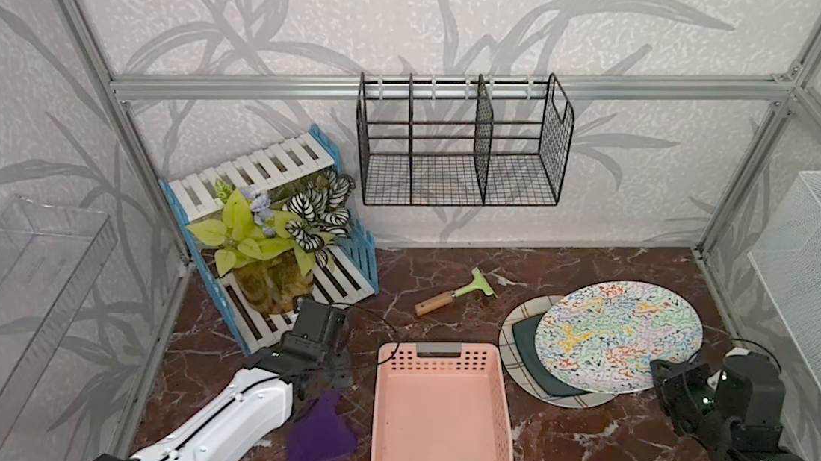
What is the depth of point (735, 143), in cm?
108.1
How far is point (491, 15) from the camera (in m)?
0.89
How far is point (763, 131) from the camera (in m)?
1.03
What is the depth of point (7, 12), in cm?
75.2
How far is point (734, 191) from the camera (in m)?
1.13
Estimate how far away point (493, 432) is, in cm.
94.1
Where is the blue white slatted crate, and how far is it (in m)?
(187, 195), 0.927 m
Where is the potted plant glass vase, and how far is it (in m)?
(270, 242), 0.932 m
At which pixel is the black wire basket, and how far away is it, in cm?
(420, 141), 107.0 cm
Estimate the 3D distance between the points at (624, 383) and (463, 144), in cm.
54.5
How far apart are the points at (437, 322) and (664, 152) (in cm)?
56.6
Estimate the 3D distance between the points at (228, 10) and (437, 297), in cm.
62.1
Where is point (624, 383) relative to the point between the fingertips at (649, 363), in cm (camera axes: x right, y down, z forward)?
-4.3, 2.7, -1.5
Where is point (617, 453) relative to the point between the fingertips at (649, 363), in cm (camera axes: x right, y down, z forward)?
-1.1, 16.4, 10.4
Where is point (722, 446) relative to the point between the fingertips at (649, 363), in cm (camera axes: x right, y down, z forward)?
-0.5, 6.5, -20.9
